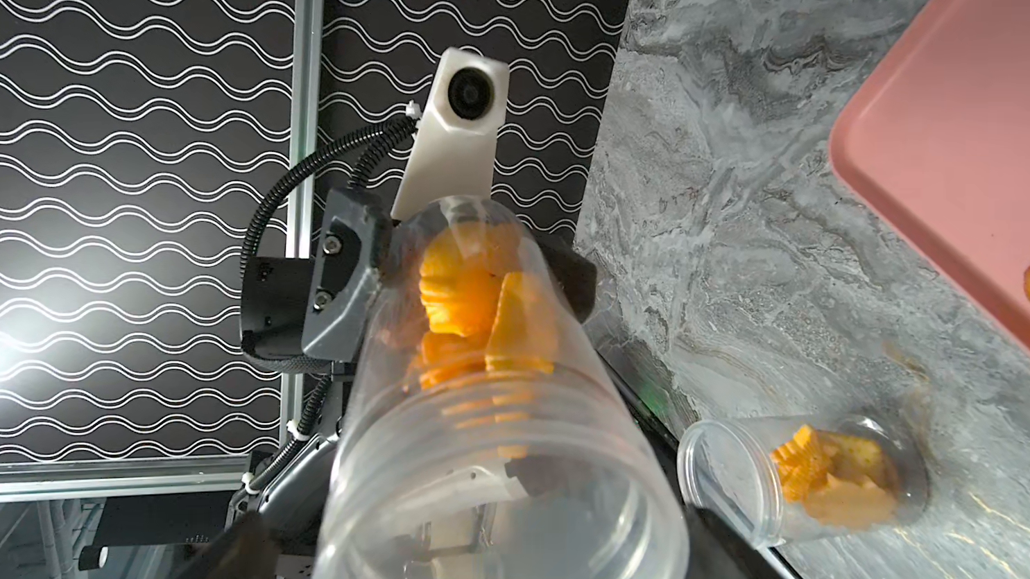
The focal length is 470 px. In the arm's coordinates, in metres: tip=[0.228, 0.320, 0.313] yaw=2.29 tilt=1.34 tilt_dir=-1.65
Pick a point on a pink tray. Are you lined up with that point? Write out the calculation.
Pink tray: at (997, 141)
Where the gripper would land if it went straight down: right of the picture
Error right in the picture ≈ -0.019 m
Error up in the picture ≈ 0.160 m
Picture right, in the arm's axes = (cos(yaw), sin(yaw)) = (cos(2.29), sin(2.29)) = (-0.659, 0.752)
Picture up, in the arm's axes = (-sin(yaw), cos(yaw)) = (-0.752, -0.659)
Move = error right × picture right + error up × picture up = -0.019 × (-0.659, 0.752) + 0.160 × (-0.752, -0.659) = (-0.108, -0.120) m
Target = tip + move = (0.228, 0.320) + (-0.108, -0.120) = (0.120, 0.200) m
Length of the move = √((-0.108)² + (-0.120)²) = 0.161 m
Lined up (within 0.02 m)? 0.161 ≥ 0.02, so no
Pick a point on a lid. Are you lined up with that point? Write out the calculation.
Lid: at (724, 468)
Where the gripper would land if it went straight down: right of the picture
Error right in the picture ≈ -0.124 m
Error up in the picture ≈ 0.004 m
Picture right, in the arm's axes = (cos(yaw), sin(yaw)) = (cos(2.29), sin(2.29)) = (-0.659, 0.752)
Picture up, in the arm's axes = (-sin(yaw), cos(yaw)) = (-0.752, -0.659)
Move = error right × picture right + error up × picture up = -0.124 × (-0.659, 0.752) + 0.004 × (-0.752, -0.659) = (0.079, -0.096) m
Target = tip + move = (0.228, 0.320) + (0.079, -0.096) = (0.307, 0.224) m
Length of the move = √(0.079² + (-0.096)²) = 0.124 m
Lined up (within 0.02 m)? 0.124 ≥ 0.02, so no
